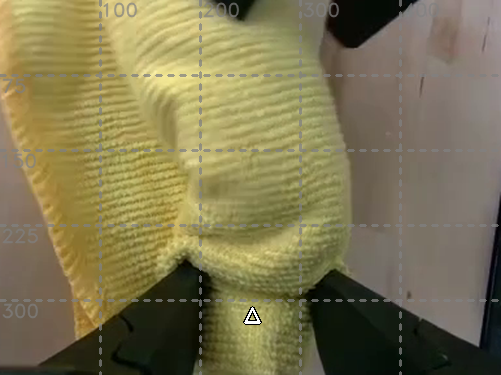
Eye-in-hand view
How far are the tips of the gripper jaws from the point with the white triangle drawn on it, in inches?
Approx. 0.7 inches
